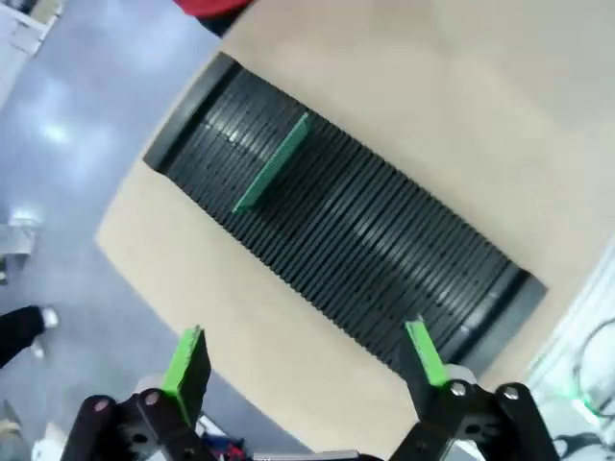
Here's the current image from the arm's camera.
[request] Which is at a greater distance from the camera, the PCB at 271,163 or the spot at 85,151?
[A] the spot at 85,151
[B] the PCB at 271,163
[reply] [A]
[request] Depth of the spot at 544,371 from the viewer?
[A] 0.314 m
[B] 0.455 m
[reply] [B]
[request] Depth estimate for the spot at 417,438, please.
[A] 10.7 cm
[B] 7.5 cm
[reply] [B]
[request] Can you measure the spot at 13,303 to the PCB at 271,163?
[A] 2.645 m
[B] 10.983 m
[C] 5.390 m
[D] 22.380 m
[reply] [A]
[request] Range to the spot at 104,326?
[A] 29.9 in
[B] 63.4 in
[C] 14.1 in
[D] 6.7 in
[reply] [B]
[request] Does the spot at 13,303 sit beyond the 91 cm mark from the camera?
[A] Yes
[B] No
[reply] [A]
